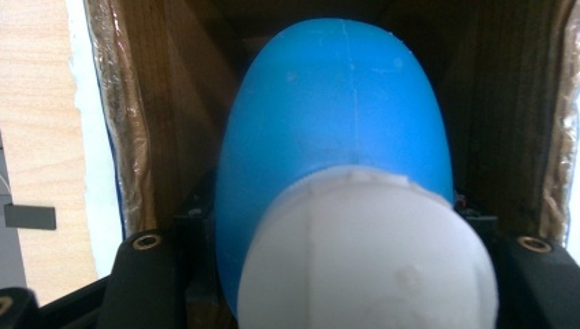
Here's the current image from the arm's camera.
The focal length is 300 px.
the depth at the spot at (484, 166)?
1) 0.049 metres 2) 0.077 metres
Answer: 2)
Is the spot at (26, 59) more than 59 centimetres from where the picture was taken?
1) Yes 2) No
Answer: 2)
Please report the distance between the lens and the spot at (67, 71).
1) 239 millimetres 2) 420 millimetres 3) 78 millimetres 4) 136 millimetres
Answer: 1)
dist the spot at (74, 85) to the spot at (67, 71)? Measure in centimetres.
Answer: 1.2 centimetres
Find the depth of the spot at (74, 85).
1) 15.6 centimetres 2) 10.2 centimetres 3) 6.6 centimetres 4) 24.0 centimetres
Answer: 4)
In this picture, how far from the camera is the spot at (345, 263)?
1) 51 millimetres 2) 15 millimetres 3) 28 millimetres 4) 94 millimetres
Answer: 1)
